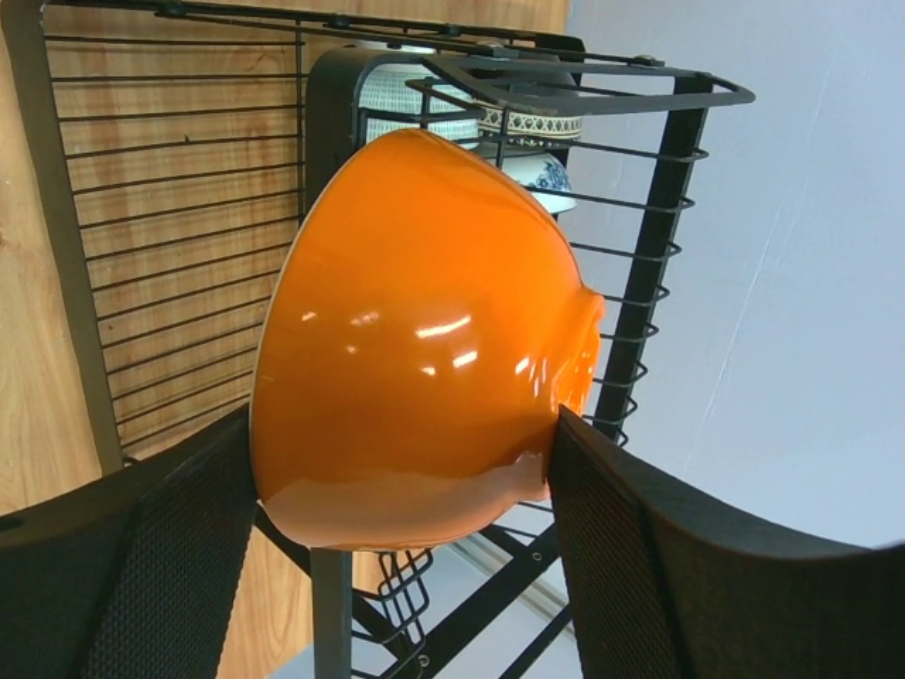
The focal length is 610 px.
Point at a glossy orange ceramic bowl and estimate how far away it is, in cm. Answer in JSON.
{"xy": [431, 340], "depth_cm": 11.0}
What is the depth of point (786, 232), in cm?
51.3
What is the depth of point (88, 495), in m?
0.089
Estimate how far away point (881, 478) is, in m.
0.515
